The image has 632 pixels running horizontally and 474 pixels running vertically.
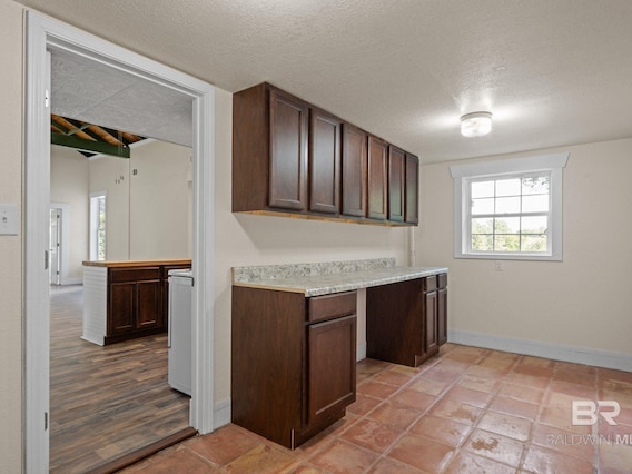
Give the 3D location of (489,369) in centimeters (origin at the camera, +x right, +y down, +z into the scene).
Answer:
(168, 129, 362)

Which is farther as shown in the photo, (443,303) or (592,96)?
(443,303)

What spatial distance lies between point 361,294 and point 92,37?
10.3 ft

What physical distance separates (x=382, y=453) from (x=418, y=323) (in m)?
1.68

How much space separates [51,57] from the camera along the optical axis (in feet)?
6.83

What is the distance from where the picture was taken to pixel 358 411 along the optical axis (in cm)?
276

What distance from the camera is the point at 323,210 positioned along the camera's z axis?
2955 millimetres

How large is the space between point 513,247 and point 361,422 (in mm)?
2908

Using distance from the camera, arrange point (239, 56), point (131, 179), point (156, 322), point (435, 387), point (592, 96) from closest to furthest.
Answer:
point (239, 56) → point (592, 96) → point (435, 387) → point (156, 322) → point (131, 179)

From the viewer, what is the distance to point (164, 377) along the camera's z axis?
347 centimetres

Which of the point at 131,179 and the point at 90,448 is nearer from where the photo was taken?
the point at 90,448

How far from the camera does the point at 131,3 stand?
1.69m

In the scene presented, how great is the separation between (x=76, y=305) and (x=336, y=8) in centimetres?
739

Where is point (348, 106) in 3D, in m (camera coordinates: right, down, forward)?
(0.26, -1.01, 2.92)

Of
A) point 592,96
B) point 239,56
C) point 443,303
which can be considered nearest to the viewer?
point 239,56

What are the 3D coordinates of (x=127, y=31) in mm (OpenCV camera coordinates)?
(-941, -1026, 1919)

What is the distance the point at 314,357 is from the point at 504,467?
3.92 ft

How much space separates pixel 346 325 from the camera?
8.41ft

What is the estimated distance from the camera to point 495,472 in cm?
200

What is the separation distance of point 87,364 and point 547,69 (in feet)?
15.0

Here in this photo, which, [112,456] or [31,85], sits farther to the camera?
[112,456]

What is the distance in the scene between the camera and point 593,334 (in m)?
3.76

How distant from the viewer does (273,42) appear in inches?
79.1
